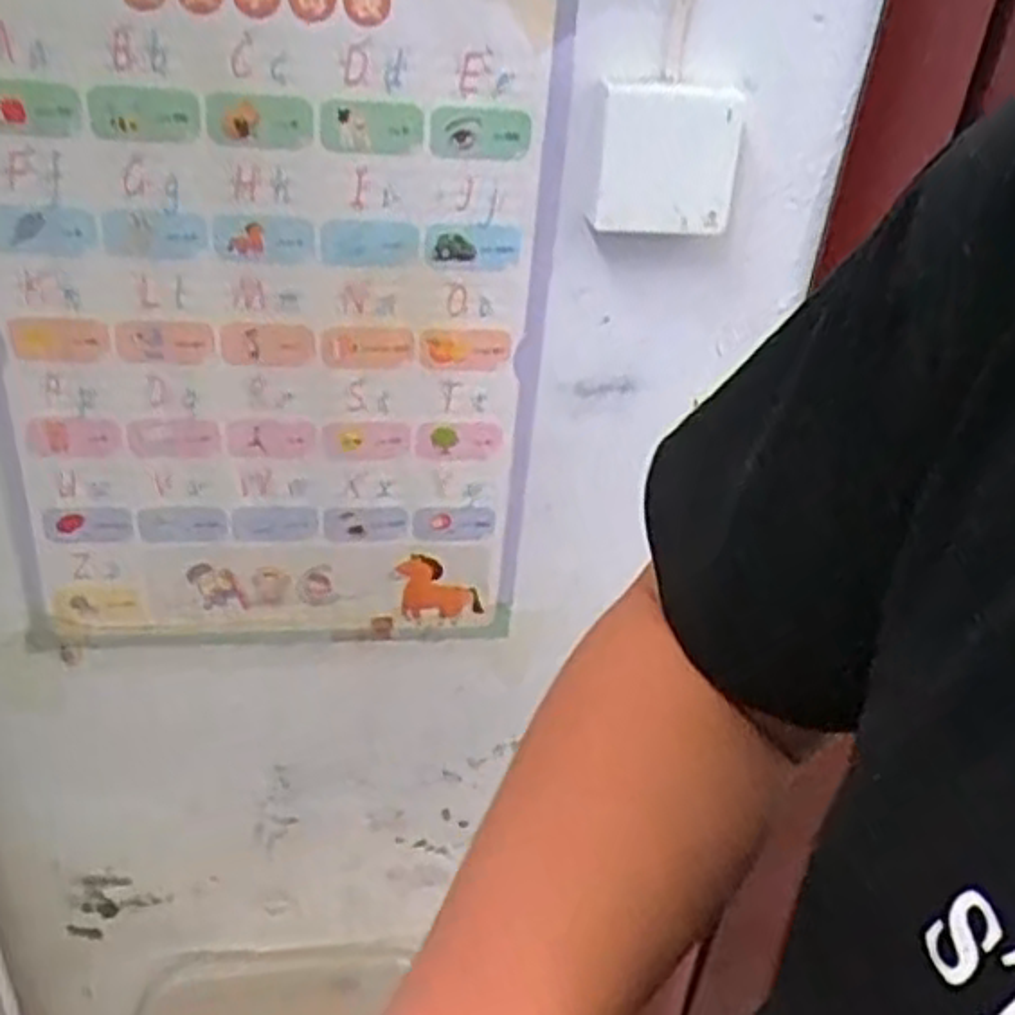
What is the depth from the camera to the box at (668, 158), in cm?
67.5
